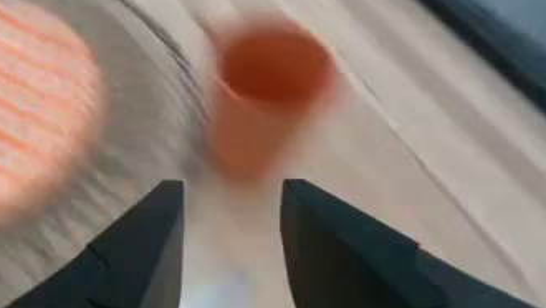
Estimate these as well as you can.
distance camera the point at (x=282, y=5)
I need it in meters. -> 0.537 meters from the camera.
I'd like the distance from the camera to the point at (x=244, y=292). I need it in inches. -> Somewhere near 14.1 inches.
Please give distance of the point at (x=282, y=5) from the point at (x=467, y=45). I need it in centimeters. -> Straight line: 18.6 centimeters.
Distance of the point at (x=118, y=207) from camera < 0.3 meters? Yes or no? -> no
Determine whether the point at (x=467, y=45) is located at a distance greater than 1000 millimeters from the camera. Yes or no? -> no
